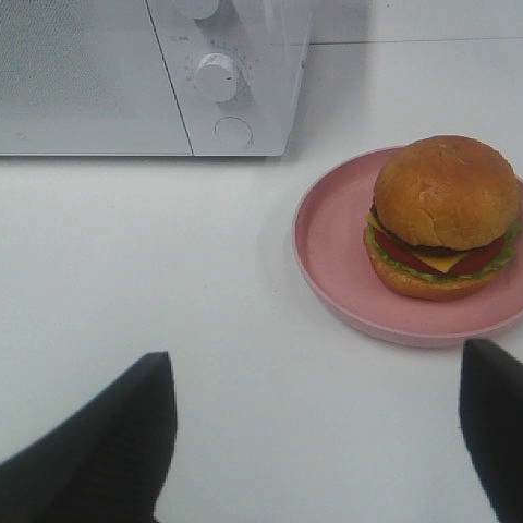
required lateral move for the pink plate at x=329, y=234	right
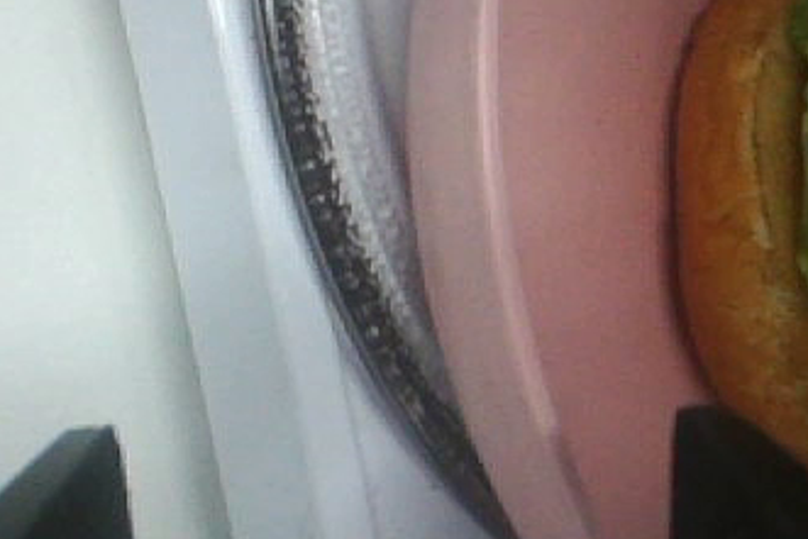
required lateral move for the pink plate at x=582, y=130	right
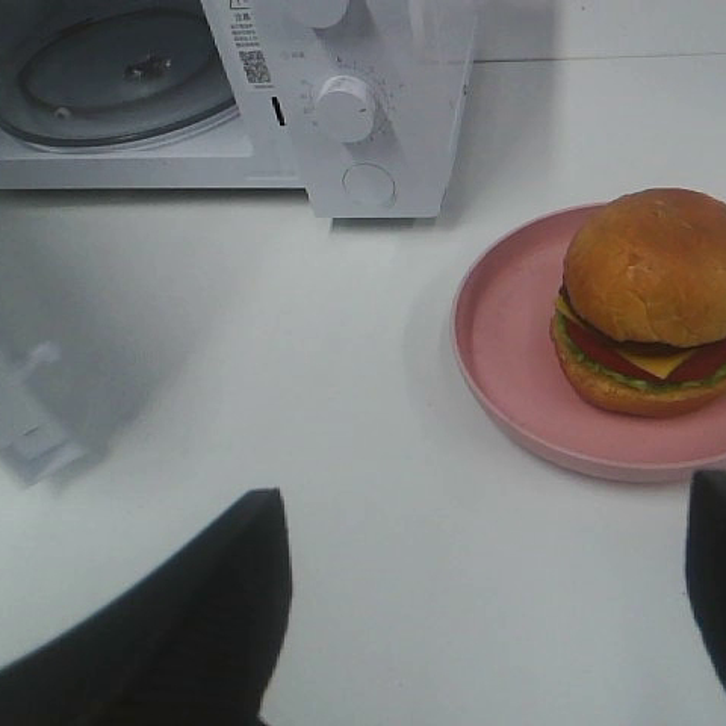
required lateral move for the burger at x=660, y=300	right
